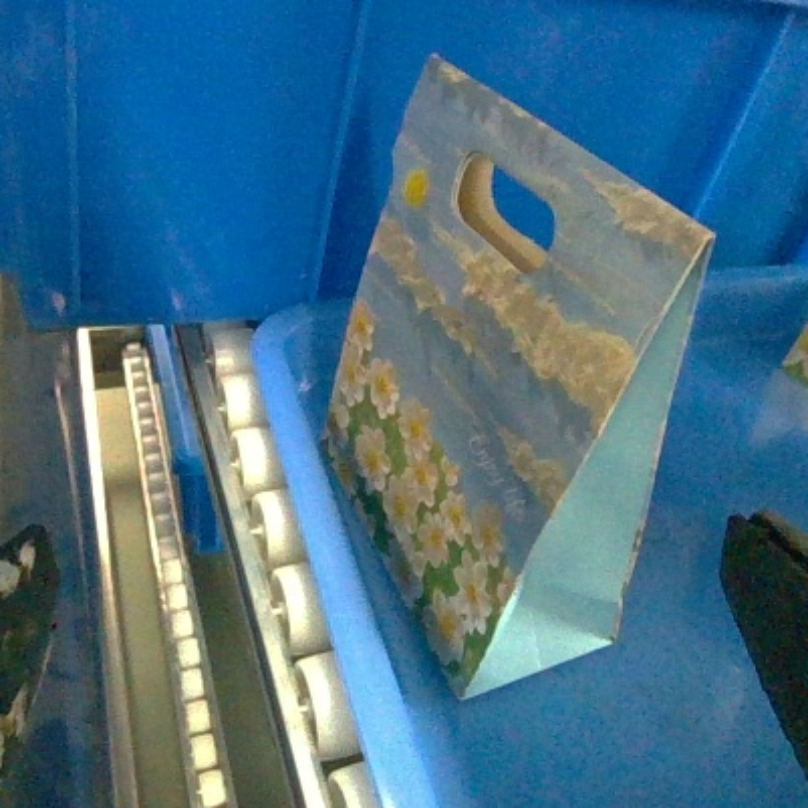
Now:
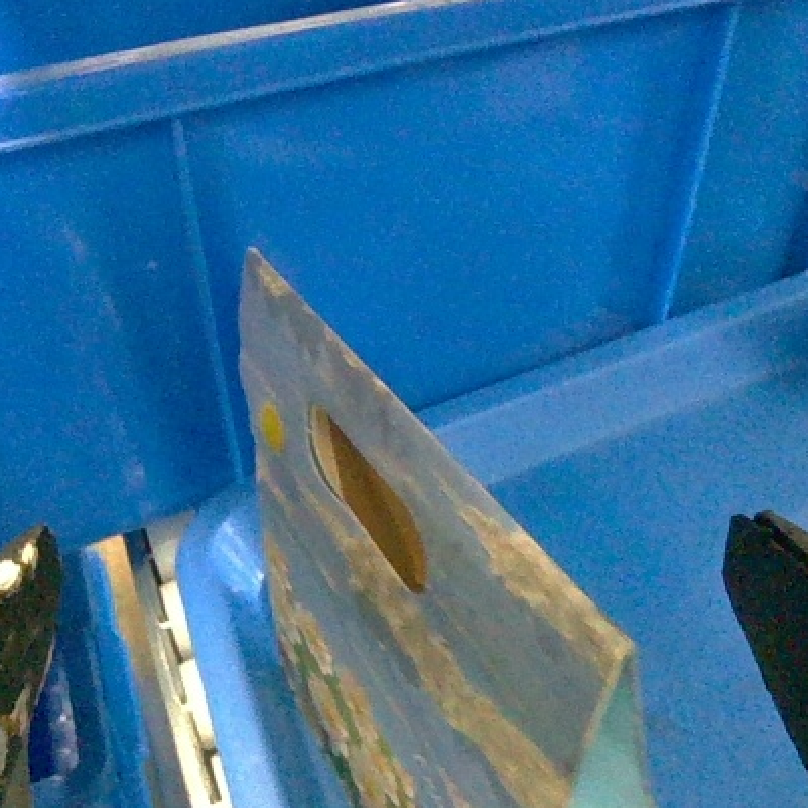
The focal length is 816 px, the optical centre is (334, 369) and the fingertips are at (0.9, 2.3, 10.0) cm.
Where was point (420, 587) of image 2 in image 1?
[536, 268]
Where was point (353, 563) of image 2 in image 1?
[472, 273]
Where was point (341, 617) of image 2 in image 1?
[428, 344]
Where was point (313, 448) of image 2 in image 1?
[456, 194]
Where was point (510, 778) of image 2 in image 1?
[582, 385]
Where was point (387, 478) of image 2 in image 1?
[534, 187]
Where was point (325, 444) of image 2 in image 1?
[466, 191]
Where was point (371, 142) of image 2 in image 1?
[500, 32]
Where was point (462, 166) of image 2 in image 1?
[558, 79]
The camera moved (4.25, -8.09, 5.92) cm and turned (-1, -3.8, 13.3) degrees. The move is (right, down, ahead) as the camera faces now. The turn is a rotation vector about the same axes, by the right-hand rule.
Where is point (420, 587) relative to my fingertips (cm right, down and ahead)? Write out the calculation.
In image 1: (536, 268)
Lens distortion: small
Without the rotation = (536, 268) rotated by (1, 3.8, -13.3) degrees = (563, 201)
Shift in y = 201 - 587 = -386 px
Pixels from centre = 201 - 369 = -168 px
Depth = (focal length * move down - pixels from centre * move ahead) / shift = (816 * (-8.09) - (-168) * 5.92) / (-386) = (-6601.44 - (-994.56)) / (-386) = -5606.88 / (-386) = 14.5 cm
Right of the camera = (x - centre x) * depth / focal length = (420 - 334) * 14.5 / 816 = 1.5 cm
Down from the camera = (y - centre y) * depth / focal length = (587 - 369) * 14.5 / 816 = 3.9 cm
Offset = (right, down, depth) - fingertips = (1.5, 3.9, 14.5) - (0.9, 2.3, 10.0) = (0.6, 1.6, 4.5) cm
Between the fingers? no
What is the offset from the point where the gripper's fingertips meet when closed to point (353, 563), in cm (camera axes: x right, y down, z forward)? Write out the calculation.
In image 1: (472, 273)
Lens distortion: small
Without the rotation = (472, 273) rotated by (1, 3.8, -13.3) degrees = (500, 221)
Shift in y = 221 - 563 = -342 px
Pixels from centre = 221 - 369 = -148 px
Depth = (focal length * move down - pixels from centre * move ahead) / shift = (816 * (-8.09) - (-148) * 5.92) / (-342) = (-6601.44 - (-876.16)) / (-342) = -5725.28 / (-342) = 16.7 cm
Right of the camera = (x - centre x) * depth / focal length = (353 - 334) * 16.7 / 816 = 0.4 cm
Down from the camera = (y - centre y) * depth / focal length = (563 - 369) * 16.7 / 816 = 4.0 cm
Offset = (right, down, depth) - fingertips = (0.4, 4.0, 16.7) - (0.9, 2.3, 10.0) = (-0.5, 1.7, 6.7) cm
Between the fingers? no
